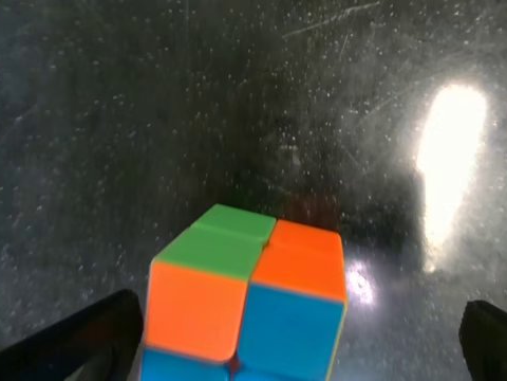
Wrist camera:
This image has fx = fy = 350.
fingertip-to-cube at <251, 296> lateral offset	Left 14 mm
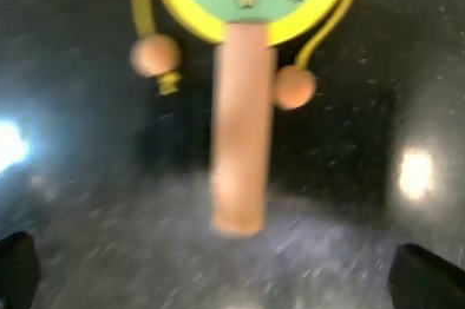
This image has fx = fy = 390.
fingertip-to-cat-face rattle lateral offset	Right 6 mm
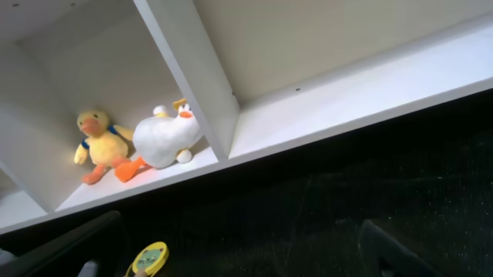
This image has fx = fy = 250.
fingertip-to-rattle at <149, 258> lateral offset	Left 132 mm
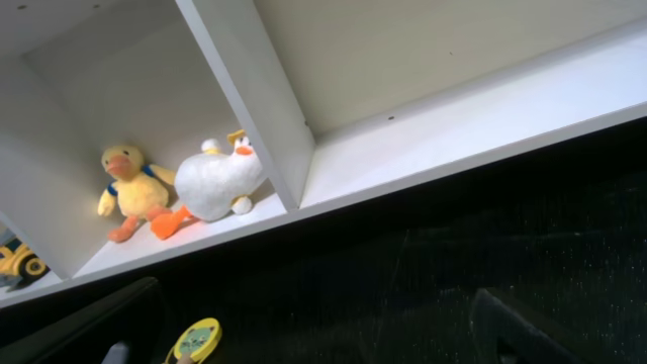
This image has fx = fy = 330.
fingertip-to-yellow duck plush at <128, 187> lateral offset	Left 274 mm
